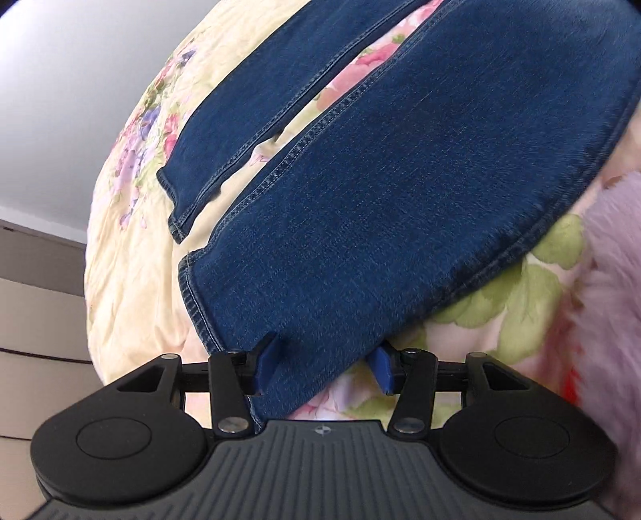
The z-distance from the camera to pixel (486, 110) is 14 centimeters.
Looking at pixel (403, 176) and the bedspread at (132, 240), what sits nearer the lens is pixel (403, 176).
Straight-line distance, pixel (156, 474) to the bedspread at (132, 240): 44 centimeters.
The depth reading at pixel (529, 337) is 10 centimeters.
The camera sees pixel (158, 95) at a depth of 55 centimeters.
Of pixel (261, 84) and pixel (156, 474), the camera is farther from pixel (261, 84).
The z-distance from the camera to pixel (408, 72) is 17 centimeters.
